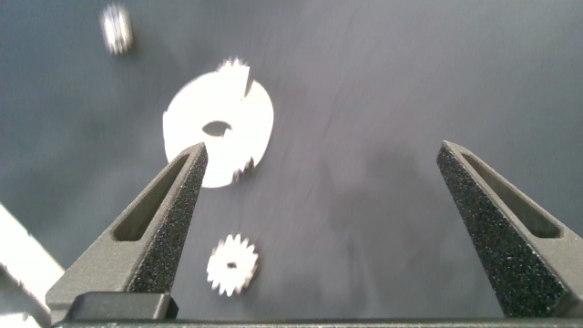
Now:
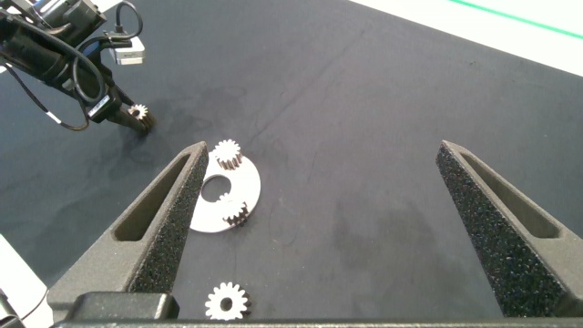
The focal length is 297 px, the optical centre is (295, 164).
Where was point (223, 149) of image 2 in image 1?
[227, 76]
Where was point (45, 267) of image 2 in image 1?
[19, 208]
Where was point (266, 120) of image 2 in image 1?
[280, 42]
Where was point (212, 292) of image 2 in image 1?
[217, 245]
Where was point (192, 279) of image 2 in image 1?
[192, 231]
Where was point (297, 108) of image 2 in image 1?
[319, 28]
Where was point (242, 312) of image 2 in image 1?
[251, 271]
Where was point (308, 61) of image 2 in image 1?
out of view
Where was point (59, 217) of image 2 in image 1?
[30, 150]
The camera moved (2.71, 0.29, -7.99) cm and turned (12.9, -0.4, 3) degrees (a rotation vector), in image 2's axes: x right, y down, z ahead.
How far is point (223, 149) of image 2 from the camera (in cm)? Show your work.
Same point in image 1: (227, 76)
Lens distortion: small
With the camera's turn undone = (227, 76) rotated by (-12.9, 0.4, -3) degrees = (229, 149)
Disparity in x = 229 - 223 = 6 px, too small to triangulate
Estimated depth ≈ 44.9 cm
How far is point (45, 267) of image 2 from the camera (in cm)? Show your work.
Same point in image 1: (19, 208)
Lens distortion: small
With the camera's turn undone = (19, 208) rotated by (-12.9, 0.4, -3) degrees = (9, 295)
Disparity in x = 9 - 45 = -36 px
Pixels from centre = 9 - 295 = -286 px
Depth = (focal length * move right - pixels from centre * move ahead) / disparity = (297 * 2.71 - (-286) * (-7.99)) / (-36) = (804.87 - 2285.14) / (-36) = -1480.27 / (-36) = 41.1 cm
